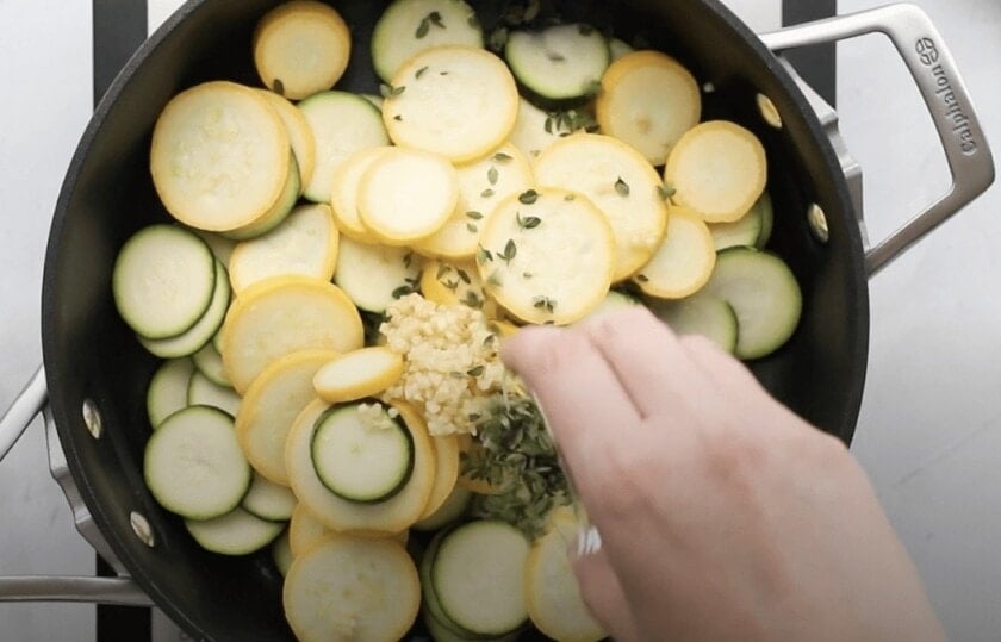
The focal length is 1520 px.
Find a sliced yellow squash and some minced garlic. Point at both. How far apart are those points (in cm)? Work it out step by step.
Sliced yellow squash: at (353, 510), depth ≈ 54.5 cm
Minced garlic: at (445, 362), depth ≈ 51.5 cm
Difference in the image plane ≈ 6.3 cm
Depth difference = 54.5 − 51.5 = 3.0 cm
Distance = √(difference in the image plane² + depth difference²) = √(6.3² + 3.0²) = 7.0 cm
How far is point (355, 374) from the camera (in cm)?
52.5
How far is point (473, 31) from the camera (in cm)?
58.0
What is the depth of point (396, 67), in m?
0.580
